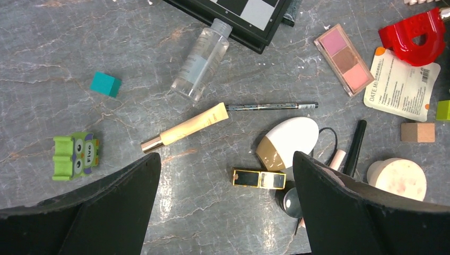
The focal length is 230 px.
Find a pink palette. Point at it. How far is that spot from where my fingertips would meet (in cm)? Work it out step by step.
Where the fingertips would meet: at (225, 157), depth: about 14.9 cm
Pink palette: at (344, 59), depth: about 35.1 cm
Ahead = object depth - fingertip depth = 35.1 - 14.9 = 20.2 cm
Right of the fingertips: about 18.0 cm
Down from the fingertips: about -12.4 cm
Straight-line distance = sqrt(ahead^2 + right^2 + down^2) = sqrt(20.2^2 + 18.0^2 + (-12.4)^2) = 29.8 cm
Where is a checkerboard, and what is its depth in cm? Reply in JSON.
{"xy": [249, 16], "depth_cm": 30.1}
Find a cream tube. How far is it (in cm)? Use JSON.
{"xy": [186, 127], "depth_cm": 31.2}
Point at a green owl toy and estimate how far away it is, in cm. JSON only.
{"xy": [74, 155], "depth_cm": 25.3}
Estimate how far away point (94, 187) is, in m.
0.089
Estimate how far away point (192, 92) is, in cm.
29.2
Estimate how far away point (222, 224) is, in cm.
33.5
